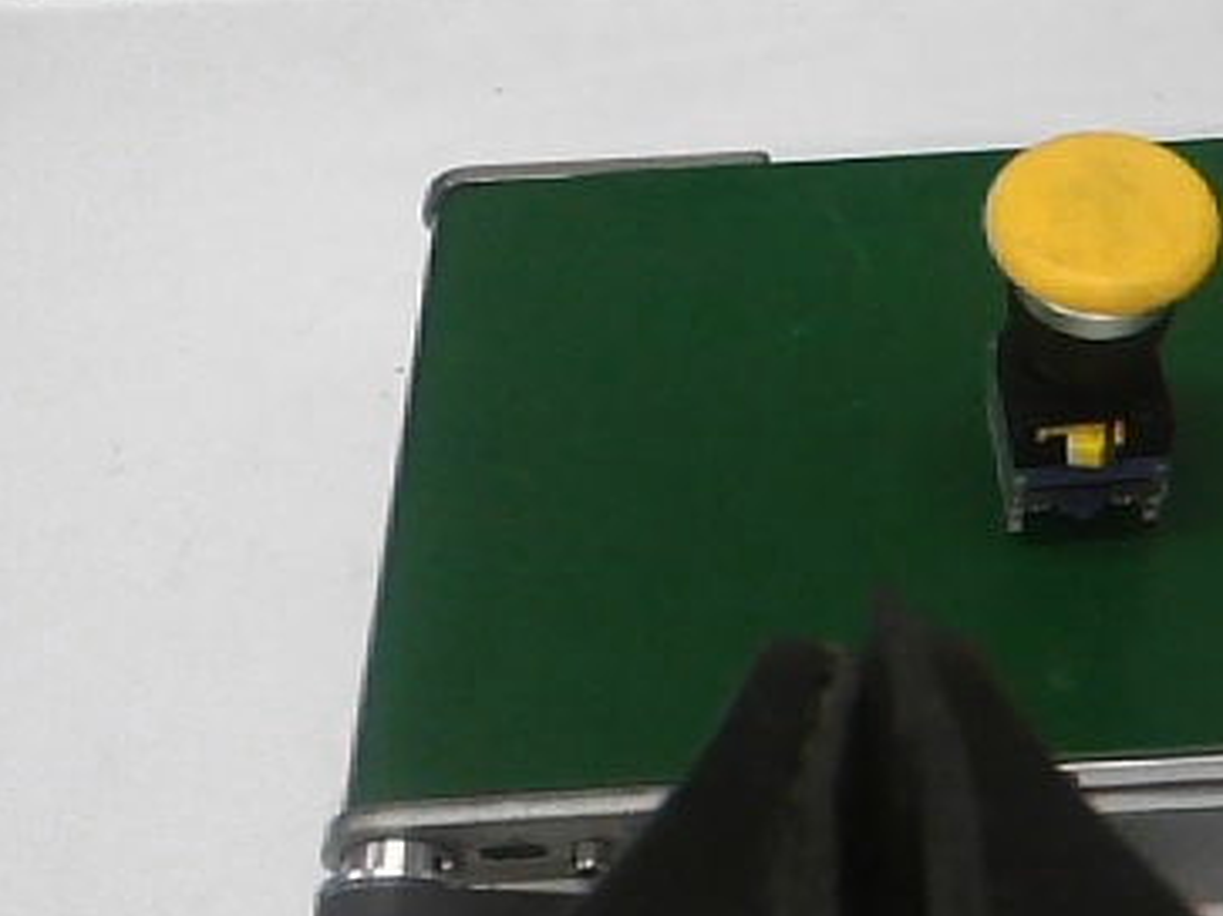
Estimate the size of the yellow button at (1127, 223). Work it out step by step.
Real span ≈ 3.7 cm
Endpoints: (985, 223), (1221, 223)
Span in the image = 1221 − 985 = 236 px
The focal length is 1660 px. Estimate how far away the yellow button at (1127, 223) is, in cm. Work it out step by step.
Distance = focal length × real span / span in the image = 1660 × 3.7 / 236 = 26.0 cm
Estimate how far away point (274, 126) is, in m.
0.49
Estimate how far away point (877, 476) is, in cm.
32.7
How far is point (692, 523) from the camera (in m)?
0.32
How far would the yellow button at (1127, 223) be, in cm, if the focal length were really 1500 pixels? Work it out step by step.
Distance = focal length × real span / span in the image = 1500 × 3.7 / 236 = 23.5 cm
